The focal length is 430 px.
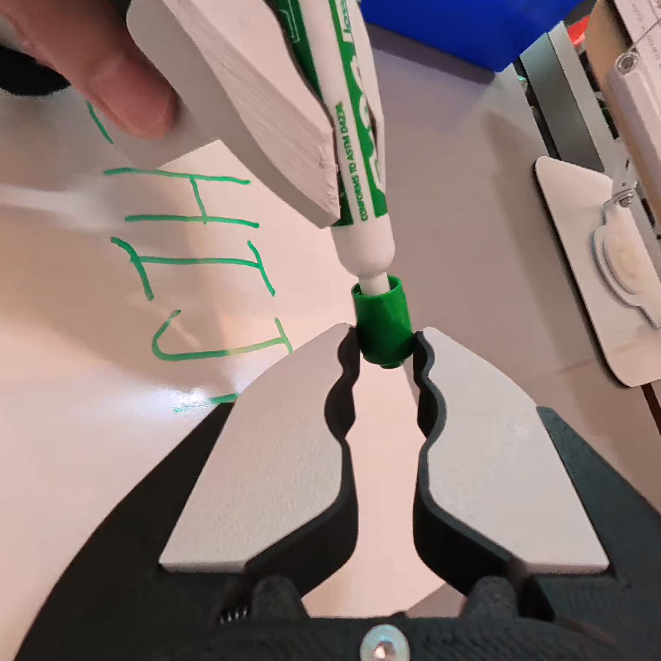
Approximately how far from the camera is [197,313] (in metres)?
0.187

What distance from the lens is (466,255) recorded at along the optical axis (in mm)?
289

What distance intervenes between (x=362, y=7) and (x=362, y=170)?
11.00 inches

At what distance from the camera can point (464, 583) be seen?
0.220 ft

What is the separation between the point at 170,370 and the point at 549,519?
0.483 feet

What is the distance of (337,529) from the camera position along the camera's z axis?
70 millimetres

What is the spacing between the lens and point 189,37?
8.9 cm

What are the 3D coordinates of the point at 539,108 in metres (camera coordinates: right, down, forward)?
(0.220, -0.228, 0.432)

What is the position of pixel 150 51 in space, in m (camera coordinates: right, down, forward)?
(-0.035, -0.055, 0.095)

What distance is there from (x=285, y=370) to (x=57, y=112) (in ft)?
0.532

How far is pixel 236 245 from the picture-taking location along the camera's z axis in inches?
8.22

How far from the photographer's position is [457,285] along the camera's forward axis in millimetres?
273

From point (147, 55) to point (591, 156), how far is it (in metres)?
0.509

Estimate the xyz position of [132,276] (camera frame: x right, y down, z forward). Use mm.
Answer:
(-76, -20, 182)

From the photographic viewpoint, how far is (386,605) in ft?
0.573

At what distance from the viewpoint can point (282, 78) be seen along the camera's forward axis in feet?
0.320

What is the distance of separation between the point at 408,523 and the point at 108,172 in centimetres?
20.2
